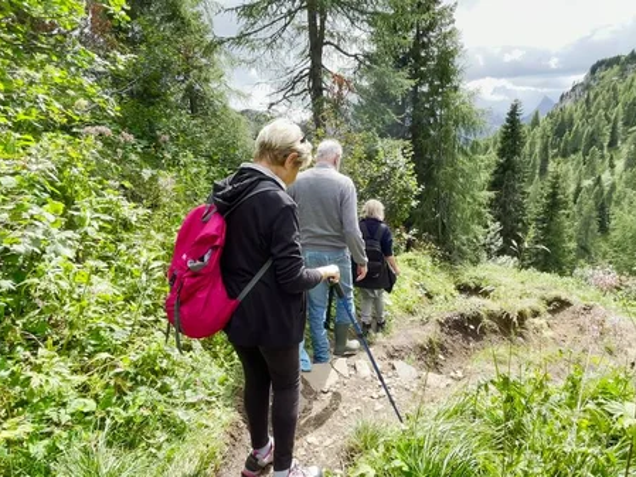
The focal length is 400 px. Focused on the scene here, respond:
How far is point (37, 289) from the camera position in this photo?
10.7 ft

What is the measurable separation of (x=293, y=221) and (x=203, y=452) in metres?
1.87

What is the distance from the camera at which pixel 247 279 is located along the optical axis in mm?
2067

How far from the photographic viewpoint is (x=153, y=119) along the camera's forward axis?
9.10 m

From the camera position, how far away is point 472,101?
15.2m

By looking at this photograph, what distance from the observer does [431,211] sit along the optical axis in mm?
15874

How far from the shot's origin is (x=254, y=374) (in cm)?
236

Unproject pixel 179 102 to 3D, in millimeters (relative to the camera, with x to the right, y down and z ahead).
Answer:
(-3536, -3505, 10627)

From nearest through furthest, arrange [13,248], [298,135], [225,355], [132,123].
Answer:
[298,135]
[13,248]
[225,355]
[132,123]

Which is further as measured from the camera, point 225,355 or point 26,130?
point 26,130

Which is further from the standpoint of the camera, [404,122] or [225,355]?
[404,122]

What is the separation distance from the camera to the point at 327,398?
12.7 feet

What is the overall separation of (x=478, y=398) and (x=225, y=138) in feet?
29.6

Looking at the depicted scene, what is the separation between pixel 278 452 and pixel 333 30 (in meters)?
9.51

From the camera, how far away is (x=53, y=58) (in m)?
4.09

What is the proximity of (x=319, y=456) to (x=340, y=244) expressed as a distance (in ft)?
5.78

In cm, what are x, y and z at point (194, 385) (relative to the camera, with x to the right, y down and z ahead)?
(-103, 124, 346)

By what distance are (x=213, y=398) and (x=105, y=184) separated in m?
3.13

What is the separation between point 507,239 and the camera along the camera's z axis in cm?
2586

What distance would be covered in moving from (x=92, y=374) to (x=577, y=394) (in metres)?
3.49

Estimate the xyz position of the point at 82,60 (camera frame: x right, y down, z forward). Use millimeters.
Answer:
(-2397, -1835, 4319)

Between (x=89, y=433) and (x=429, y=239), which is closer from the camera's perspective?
(x=89, y=433)

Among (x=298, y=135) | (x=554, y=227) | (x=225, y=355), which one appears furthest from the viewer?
(x=554, y=227)
